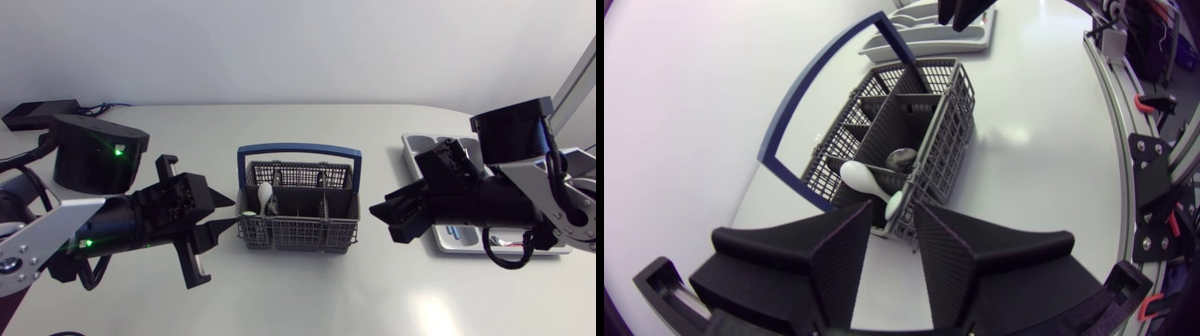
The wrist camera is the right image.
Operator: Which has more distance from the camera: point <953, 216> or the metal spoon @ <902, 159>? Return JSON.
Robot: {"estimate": "metal spoon @ <902, 159>"}
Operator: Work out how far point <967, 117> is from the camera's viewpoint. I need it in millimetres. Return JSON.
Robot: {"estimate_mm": 272}
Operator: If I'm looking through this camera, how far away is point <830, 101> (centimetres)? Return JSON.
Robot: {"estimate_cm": 58.7}
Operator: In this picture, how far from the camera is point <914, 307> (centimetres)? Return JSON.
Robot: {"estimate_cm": 21.0}
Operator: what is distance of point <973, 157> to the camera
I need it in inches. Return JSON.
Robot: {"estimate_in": 11.3}
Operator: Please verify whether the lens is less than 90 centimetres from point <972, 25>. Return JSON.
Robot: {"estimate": true}
